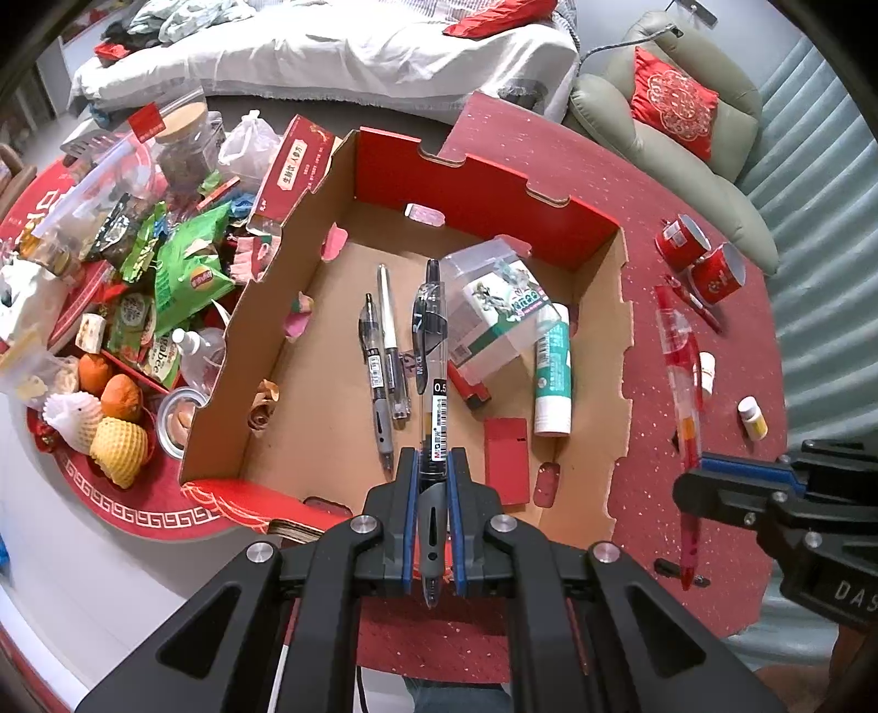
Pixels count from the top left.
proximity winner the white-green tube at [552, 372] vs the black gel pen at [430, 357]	The black gel pen.
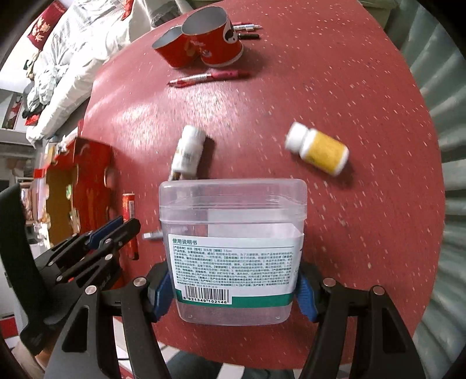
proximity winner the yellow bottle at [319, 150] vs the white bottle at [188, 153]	The yellow bottle.
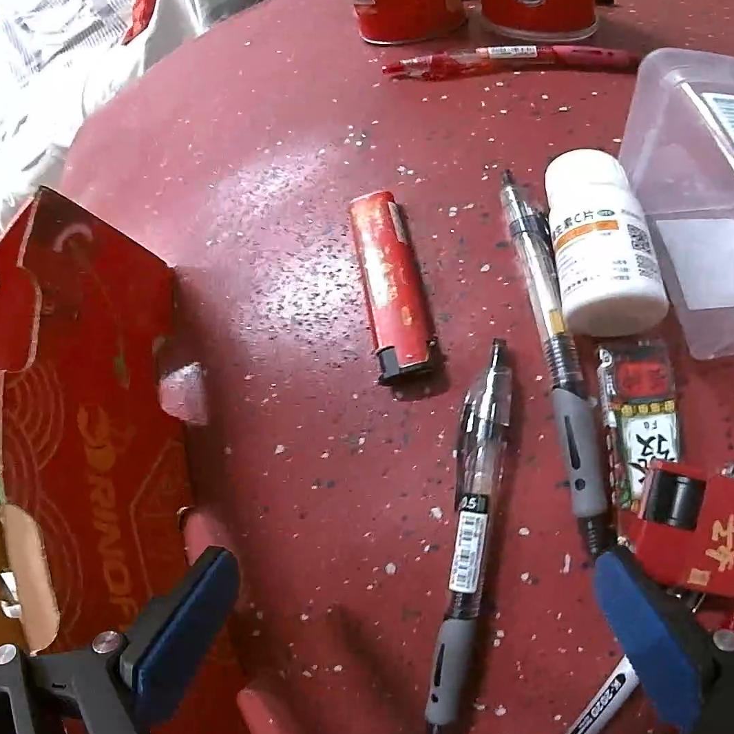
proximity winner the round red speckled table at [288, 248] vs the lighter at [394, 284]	The lighter.
